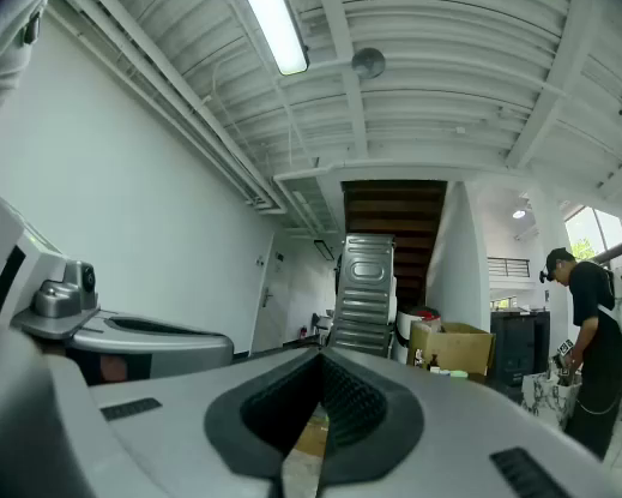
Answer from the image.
ok so point (400,215) and point (350,323), which one is further away from the camera in this shot
point (400,215)
Does point (199,259) appear closer to the camera than point (403,238) in this picture?
yep
Calculate the distance from point (387,256) to point (403,238). I need it in m. A rough figure will do.
1.0 m
What is the distance between the camera and point (387,256)? I need it in m. A rough figure will do.
1.6 m
Out of point (230,195) and point (352,108), which is closer in?
point (352,108)
dist point (350,323) to point (199,259)? I need it in m. A rough figure will do.
1.7 m
Please estimate how far point (230,195) lies from point (352,108). I need it in m. A rough figure will do.
1.7 m
